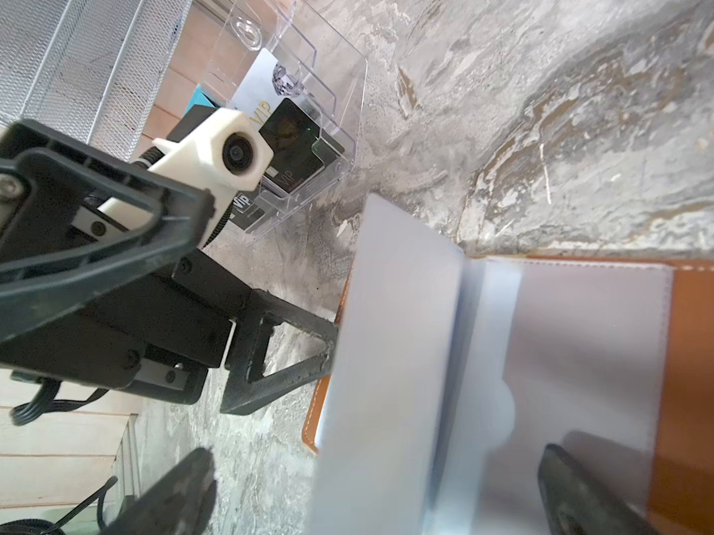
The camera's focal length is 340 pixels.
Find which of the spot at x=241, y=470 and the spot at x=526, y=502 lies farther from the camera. spot at x=241, y=470
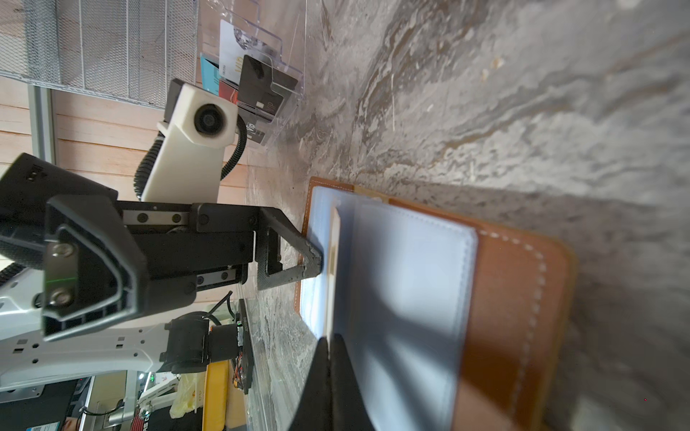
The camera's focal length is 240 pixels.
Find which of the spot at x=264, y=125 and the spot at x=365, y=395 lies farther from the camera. spot at x=264, y=125
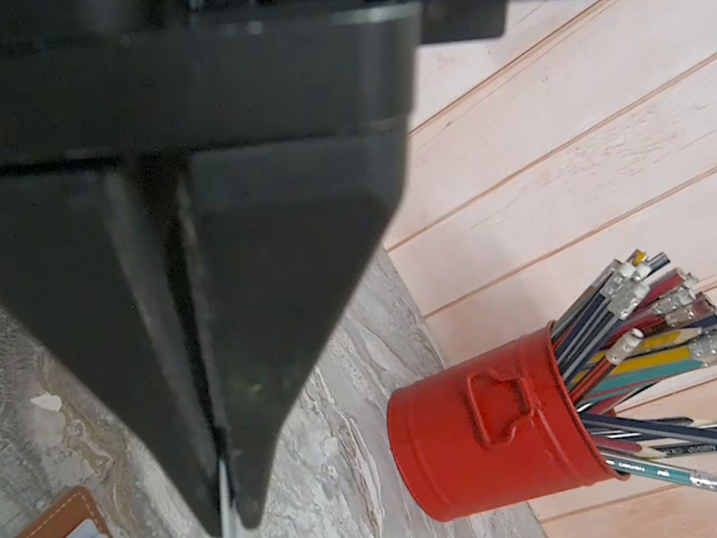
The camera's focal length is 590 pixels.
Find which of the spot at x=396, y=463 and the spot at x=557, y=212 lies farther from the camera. spot at x=557, y=212
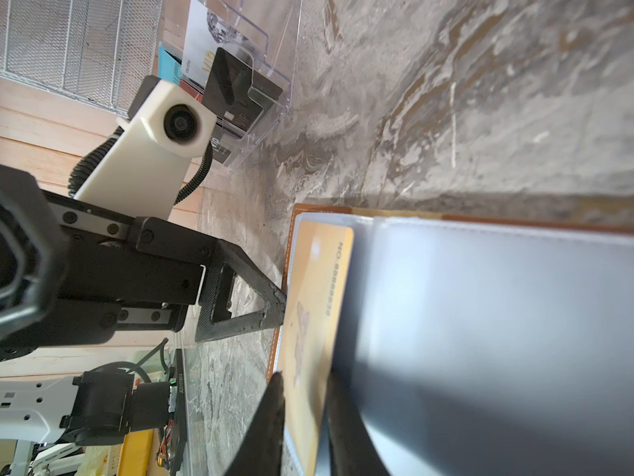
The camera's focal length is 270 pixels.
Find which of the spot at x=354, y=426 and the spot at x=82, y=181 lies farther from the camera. spot at x=82, y=181
